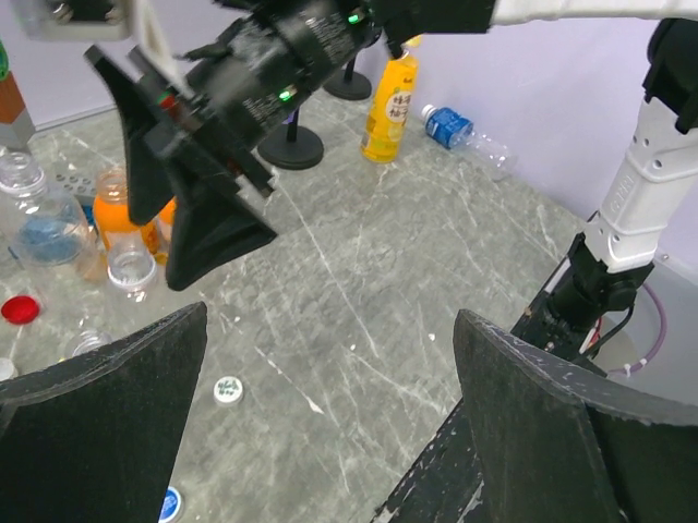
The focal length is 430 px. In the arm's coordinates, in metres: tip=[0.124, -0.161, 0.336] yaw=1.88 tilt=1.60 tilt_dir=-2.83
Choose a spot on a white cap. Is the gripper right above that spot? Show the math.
White cap: at (229, 389)
Spot straight below the gripper: (268, 513)
Error right in the image ≈ -0.055 m
Error up in the image ≈ 0.109 m
Image right, in the arm's axes = (cos(yaw), sin(yaw)) = (cos(1.88), sin(1.88)) = (-0.304, 0.953)
Image up, in the arm's axes = (-sin(yaw), cos(yaw)) = (-0.953, -0.304)
Move = error right * image right + error up * image up = -0.055 * (-0.304, 0.953) + 0.109 * (-0.953, -0.304) = (-0.087, -0.086) m
Goal = tip + move = (0.124, -0.161) + (-0.087, -0.086) = (0.037, -0.247) m
Distance to move = sqrt((-0.087)^2 + (-0.086)^2) = 0.122 m
Lined up (within 0.02 m)? 0.122 >= 0.02, so no
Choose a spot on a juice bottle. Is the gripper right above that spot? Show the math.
Juice bottle: at (115, 226)
Spot straight below the gripper: (268, 513)
Error right in the image ≈ -0.213 m
Error up in the image ≈ 0.262 m
Image right, in the arm's axes = (cos(yaw), sin(yaw)) = (cos(1.88), sin(1.88)) = (-0.304, 0.953)
Image up, in the arm's axes = (-sin(yaw), cos(yaw)) = (-0.953, -0.304)
Move = error right * image right + error up * image up = -0.213 * (-0.304, 0.953) + 0.262 * (-0.953, -0.304) = (-0.185, -0.283) m
Goal = tip + move = (0.124, -0.161) + (-0.185, -0.283) = (-0.061, -0.444) m
Distance to move = sqrt((-0.185)^2 + (-0.283)^2) = 0.338 m
Lined up (within 0.02 m)? 0.338 >= 0.02, so no
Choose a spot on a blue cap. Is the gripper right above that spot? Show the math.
Blue cap: at (176, 500)
Spot straight below the gripper: (268, 513)
Error right in the image ≈ -0.083 m
Error up in the image ≈ 0.003 m
Image right, in the arm's axes = (cos(yaw), sin(yaw)) = (cos(1.88), sin(1.88)) = (-0.304, 0.953)
Image up, in the arm's axes = (-sin(yaw), cos(yaw)) = (-0.953, -0.304)
Move = error right * image right + error up * image up = -0.083 * (-0.304, 0.953) + 0.003 * (-0.953, -0.304) = (0.022, -0.080) m
Goal = tip + move = (0.124, -0.161) + (0.022, -0.080) = (0.146, -0.241) m
Distance to move = sqrt(0.022^2 + (-0.080)^2) = 0.083 m
Lined up (within 0.02 m)? 0.083 >= 0.02, so no
